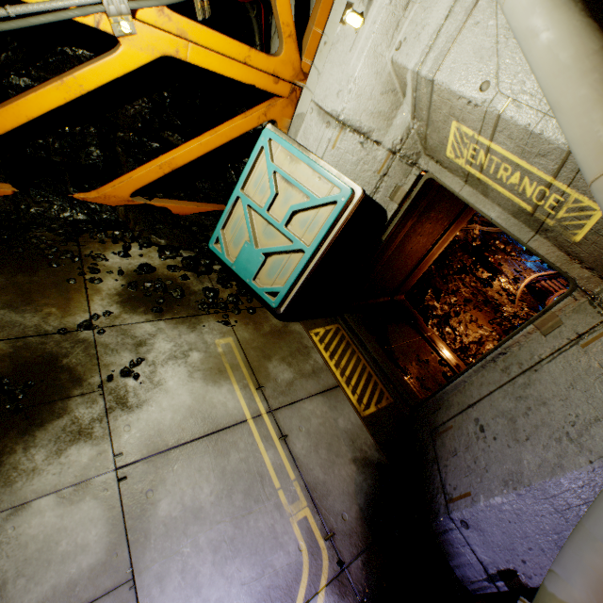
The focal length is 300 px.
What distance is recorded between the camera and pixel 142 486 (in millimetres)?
2467

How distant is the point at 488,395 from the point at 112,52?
548cm

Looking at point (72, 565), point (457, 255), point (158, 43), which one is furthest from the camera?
point (457, 255)

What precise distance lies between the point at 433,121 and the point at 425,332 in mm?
3531

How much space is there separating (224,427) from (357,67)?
13.3 ft

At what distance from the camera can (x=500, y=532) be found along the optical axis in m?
2.58

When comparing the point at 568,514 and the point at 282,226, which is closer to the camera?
the point at 568,514

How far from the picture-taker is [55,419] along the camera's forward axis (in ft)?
8.36

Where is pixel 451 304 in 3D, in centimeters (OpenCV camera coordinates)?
(325, 7, 652)

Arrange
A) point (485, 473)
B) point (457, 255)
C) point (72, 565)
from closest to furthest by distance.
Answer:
point (72, 565) < point (485, 473) < point (457, 255)

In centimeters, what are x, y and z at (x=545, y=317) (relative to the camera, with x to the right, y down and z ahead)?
(220, 14, 273)

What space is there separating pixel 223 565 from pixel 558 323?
134 inches

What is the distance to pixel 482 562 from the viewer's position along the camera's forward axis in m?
2.72

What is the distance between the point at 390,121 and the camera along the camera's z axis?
341 centimetres

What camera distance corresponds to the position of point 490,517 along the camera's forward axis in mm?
2631

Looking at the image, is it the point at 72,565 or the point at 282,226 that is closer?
the point at 72,565

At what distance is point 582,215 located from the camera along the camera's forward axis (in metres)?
2.26

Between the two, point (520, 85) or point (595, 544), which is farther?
point (520, 85)

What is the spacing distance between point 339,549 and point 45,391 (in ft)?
9.74

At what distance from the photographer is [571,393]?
2.34 metres

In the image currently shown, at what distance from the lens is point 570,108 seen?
1.82 metres

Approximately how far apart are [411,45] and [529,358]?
316 cm

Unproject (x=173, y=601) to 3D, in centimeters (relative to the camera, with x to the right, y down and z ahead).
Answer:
(-89, 208, 209)
